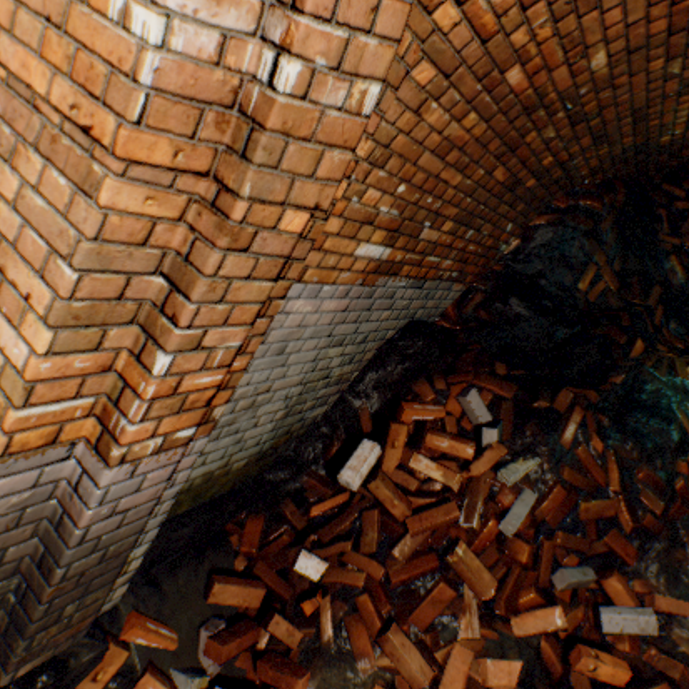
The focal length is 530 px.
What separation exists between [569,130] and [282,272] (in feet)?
7.84

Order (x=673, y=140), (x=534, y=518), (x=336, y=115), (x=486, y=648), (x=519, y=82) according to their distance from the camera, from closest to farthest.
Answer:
(x=336, y=115), (x=519, y=82), (x=486, y=648), (x=534, y=518), (x=673, y=140)

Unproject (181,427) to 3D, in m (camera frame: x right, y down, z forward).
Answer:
(-0.60, 0.29, 2.02)

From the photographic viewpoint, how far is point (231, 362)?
2001mm

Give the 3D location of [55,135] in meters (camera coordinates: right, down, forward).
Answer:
(-0.79, -0.58, 1.44)

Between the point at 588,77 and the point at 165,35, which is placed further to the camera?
the point at 588,77

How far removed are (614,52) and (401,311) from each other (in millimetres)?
2061

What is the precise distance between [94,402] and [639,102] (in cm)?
354

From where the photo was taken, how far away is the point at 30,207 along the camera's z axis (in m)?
1.51

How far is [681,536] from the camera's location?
3653mm

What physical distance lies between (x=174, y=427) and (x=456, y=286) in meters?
3.08

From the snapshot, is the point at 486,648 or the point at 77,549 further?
the point at 486,648

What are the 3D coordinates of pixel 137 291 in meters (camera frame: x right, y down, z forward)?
(-0.63, -0.17, 1.64)

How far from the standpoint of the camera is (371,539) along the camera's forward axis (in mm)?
3347

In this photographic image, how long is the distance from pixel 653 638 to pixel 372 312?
271 centimetres

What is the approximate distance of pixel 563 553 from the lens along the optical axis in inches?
140

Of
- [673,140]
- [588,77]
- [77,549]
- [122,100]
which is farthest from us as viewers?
[673,140]

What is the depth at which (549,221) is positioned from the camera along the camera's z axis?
4.73 metres

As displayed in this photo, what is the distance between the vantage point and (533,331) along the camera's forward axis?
4.62m

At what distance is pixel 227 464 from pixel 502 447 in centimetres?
171

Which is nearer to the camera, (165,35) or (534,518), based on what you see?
(165,35)

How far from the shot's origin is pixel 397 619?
3155 millimetres

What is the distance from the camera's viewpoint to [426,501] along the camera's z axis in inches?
135
